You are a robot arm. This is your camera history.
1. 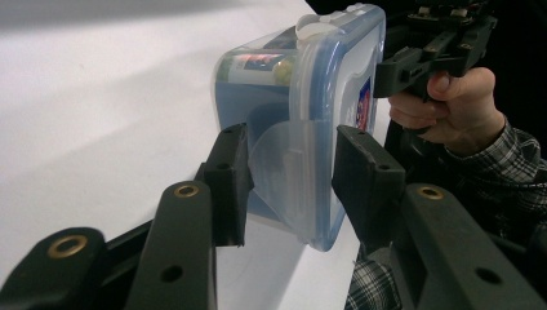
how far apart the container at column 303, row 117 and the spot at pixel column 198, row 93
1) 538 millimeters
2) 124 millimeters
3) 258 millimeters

2) 124 millimeters

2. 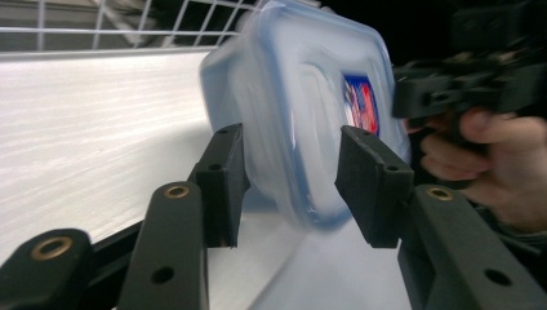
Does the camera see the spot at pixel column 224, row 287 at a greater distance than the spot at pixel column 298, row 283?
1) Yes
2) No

2) No

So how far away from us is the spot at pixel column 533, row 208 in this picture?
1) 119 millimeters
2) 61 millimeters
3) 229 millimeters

3) 229 millimeters

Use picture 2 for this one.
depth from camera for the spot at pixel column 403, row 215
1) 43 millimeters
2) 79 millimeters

2) 79 millimeters

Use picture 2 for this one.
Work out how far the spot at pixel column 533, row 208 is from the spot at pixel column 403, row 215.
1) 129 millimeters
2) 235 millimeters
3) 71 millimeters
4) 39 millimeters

2) 235 millimeters

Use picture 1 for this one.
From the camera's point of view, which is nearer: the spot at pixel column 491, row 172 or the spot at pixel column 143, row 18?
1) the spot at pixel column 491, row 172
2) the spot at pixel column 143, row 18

2) the spot at pixel column 143, row 18

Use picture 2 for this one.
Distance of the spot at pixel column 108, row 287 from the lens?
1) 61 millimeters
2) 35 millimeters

1) 61 millimeters

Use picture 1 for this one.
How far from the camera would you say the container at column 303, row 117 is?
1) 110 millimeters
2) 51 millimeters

1) 110 millimeters

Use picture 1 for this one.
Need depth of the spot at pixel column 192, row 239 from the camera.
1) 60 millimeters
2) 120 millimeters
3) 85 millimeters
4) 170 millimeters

1) 60 millimeters

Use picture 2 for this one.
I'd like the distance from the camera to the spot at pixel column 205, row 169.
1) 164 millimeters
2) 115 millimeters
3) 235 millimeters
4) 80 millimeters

4) 80 millimeters

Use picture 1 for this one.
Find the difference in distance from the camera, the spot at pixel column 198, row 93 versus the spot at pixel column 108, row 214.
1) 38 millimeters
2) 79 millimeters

2) 79 millimeters

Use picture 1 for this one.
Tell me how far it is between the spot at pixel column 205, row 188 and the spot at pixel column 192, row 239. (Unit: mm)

21 millimeters

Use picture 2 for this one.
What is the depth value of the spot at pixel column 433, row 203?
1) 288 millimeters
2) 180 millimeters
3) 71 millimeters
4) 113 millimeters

3) 71 millimeters

